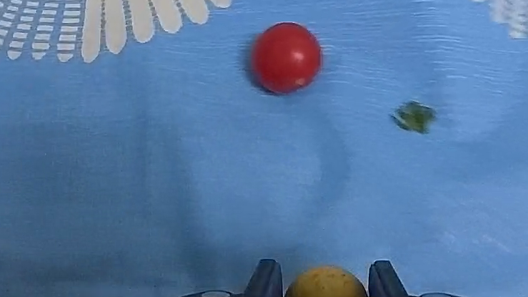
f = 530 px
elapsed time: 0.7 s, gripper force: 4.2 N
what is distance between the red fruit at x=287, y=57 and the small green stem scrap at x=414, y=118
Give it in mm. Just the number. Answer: 64
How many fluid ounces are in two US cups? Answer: There are 16 US fluid ounces in two US cups.
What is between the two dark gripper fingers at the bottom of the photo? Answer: A rounded yellowish object is between the two gripper fingers.
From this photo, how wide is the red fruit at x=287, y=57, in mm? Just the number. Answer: 32
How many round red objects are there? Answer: Just one
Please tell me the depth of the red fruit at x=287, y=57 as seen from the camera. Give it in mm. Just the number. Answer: 226
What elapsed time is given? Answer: The elapsed time given is 0.7 s.
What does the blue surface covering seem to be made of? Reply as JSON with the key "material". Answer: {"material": "fabric"}
